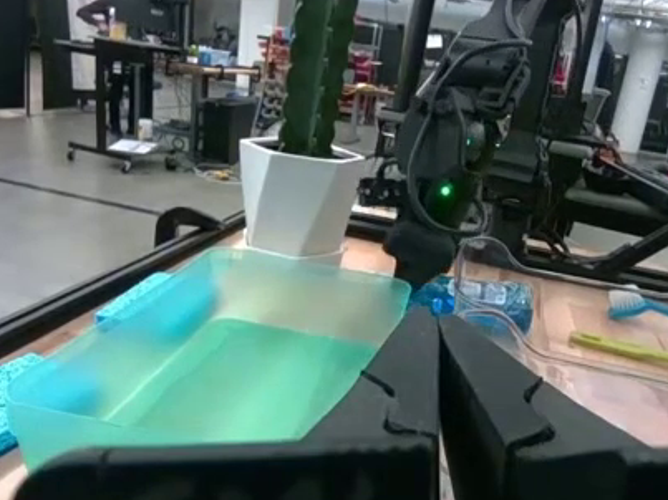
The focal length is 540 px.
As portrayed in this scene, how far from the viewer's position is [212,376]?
43.6cm

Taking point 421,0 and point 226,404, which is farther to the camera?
point 421,0

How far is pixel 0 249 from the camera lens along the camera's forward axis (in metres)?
2.569

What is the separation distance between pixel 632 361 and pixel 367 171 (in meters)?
0.353

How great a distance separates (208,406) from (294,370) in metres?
0.080

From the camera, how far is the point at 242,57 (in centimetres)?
474.7

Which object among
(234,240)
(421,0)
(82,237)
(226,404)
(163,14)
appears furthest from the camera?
(163,14)

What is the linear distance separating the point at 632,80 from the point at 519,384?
15.009 ft

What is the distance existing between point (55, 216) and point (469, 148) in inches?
116.63

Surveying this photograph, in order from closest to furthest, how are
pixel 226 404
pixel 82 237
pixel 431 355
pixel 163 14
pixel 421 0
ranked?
pixel 431 355
pixel 226 404
pixel 421 0
pixel 82 237
pixel 163 14

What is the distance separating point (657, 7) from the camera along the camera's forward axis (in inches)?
150.17

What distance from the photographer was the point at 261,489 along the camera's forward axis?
3.7 cm

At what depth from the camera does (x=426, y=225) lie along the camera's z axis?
46.3cm

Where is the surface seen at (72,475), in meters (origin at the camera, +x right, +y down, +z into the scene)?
(-0.017, 0.015, 0.038)

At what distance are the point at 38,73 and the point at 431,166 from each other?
200.68 inches

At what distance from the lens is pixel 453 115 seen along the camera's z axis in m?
0.426

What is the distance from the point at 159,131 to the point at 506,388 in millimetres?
4520

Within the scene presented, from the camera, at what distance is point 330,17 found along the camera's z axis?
1.781 ft

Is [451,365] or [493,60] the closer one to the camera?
[451,365]

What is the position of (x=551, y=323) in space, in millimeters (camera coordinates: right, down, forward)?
(242, 82, 575)

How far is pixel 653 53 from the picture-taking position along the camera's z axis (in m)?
3.712

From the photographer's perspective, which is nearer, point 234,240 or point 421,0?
point 234,240

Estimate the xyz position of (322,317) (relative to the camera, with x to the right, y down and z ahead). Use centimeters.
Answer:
(-0.9, 6.3, 51.0)
